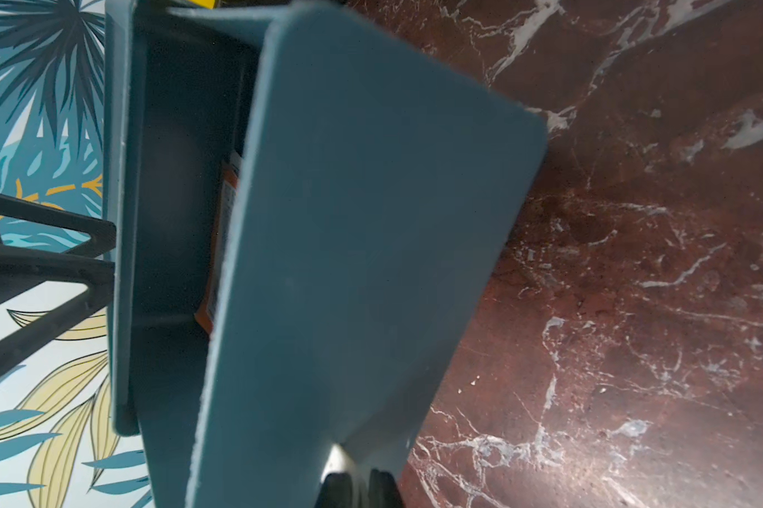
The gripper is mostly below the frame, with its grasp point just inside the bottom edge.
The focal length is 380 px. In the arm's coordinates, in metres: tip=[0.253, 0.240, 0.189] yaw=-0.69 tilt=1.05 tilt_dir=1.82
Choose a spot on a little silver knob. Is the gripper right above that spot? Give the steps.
Little silver knob: pixel (339, 461)
Spot straight below the gripper: (638, 397)
Gap right in the image: about -0.006 m
Gap up in the image: about 0.006 m (as if seen from straight overhead; perspective puts the point's pixel below the landing spot)
Image right, in the arm's axes = (cos(yaw), sin(yaw)) = (cos(-0.69), sin(-0.69)) = (0.771, -0.637)
Image up, in the arm's axes = (-sin(yaw), cos(yaw)) = (0.637, 0.771)
Move = gap right * image right + gap up * image up = -0.006 * (0.771, -0.637) + 0.006 * (0.637, 0.771) = (-0.001, 0.008) m
Target = tip + move = (0.253, 0.240) + (-0.001, 0.008) = (0.252, 0.248) m
Distance to move = sqrt((-0.001)^2 + 0.008^2) = 0.008 m
Lined up (within 0.02 m)? 0.008 < 0.02, so yes
